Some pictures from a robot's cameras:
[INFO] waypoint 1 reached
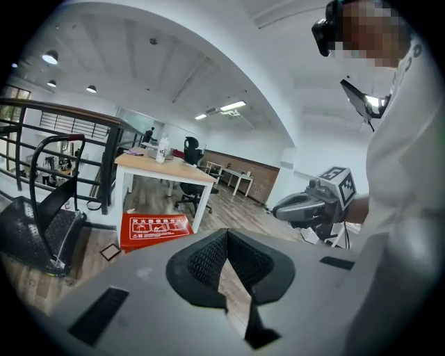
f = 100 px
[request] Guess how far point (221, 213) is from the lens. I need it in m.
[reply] 2.02 m
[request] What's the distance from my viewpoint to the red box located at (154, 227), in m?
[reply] 0.43 m
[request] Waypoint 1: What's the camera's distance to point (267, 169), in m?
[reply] 3.63 m
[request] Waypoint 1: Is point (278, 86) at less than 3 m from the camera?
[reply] yes
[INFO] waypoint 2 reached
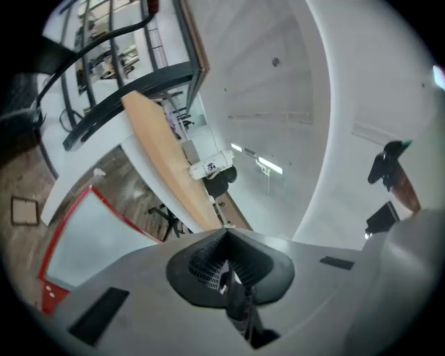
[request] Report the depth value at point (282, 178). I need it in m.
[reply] 3.62 m
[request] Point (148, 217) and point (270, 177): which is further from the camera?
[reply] point (270, 177)
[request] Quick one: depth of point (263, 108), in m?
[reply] 3.17 m
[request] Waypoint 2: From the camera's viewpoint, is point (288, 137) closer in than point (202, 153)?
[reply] yes
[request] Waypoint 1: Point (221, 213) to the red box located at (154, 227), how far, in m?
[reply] 1.69 m
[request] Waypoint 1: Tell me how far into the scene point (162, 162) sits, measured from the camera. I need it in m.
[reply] 0.81 m
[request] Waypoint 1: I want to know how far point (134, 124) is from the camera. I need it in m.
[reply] 4.44 m
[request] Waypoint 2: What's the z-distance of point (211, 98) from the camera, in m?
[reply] 5.12 m
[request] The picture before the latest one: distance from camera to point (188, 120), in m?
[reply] 5.81 m
